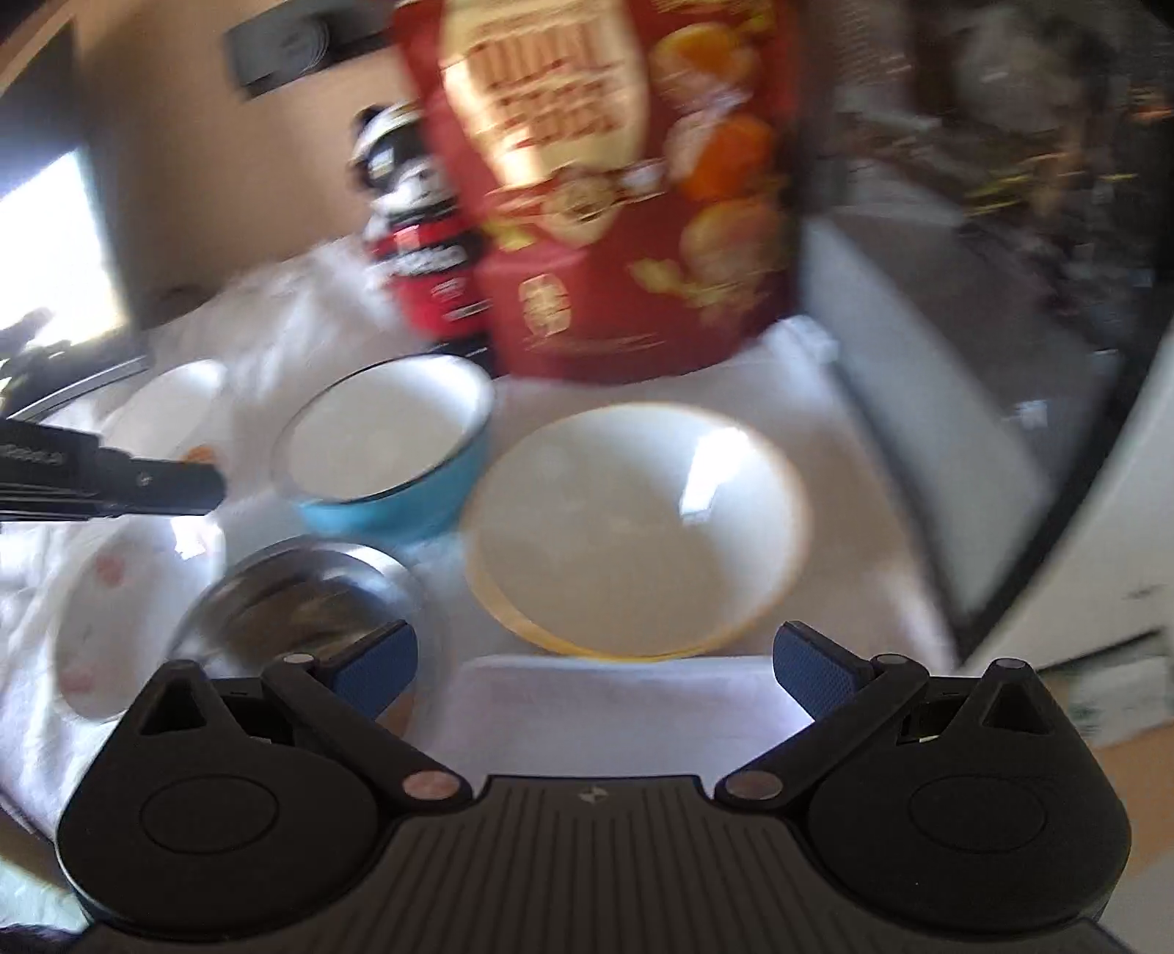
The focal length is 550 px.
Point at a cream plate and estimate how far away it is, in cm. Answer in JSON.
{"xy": [633, 531], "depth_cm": 31.1}
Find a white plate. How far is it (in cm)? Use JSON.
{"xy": [132, 577], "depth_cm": 31.5}
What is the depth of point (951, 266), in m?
0.303
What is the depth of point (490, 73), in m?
0.254
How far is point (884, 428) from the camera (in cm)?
29.2
